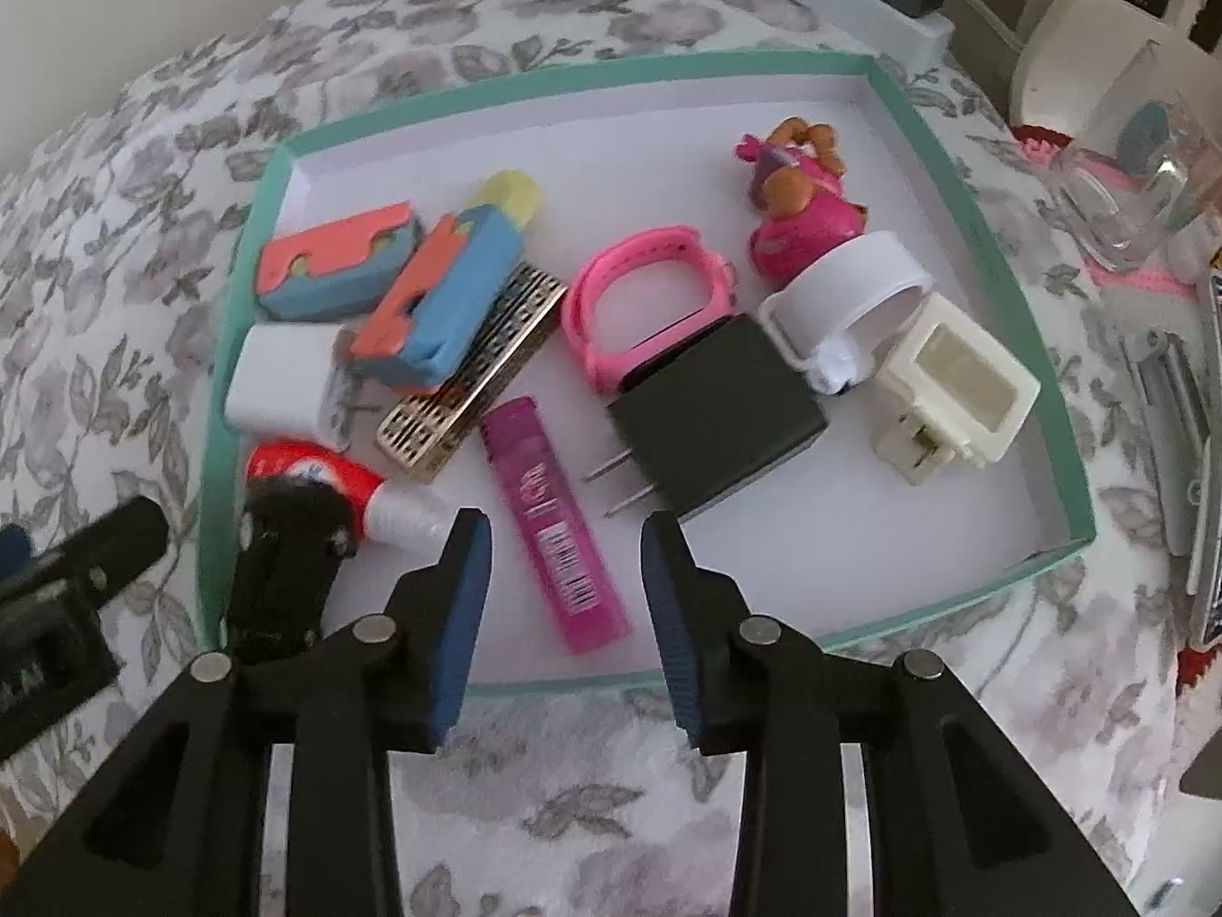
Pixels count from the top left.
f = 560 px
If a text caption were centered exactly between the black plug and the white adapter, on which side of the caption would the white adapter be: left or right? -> right
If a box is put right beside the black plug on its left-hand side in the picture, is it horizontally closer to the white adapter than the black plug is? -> no
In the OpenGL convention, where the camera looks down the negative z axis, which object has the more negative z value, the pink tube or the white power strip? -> the white power strip
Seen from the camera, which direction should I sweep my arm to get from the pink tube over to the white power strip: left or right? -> right
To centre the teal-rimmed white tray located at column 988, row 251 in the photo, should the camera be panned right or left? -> right
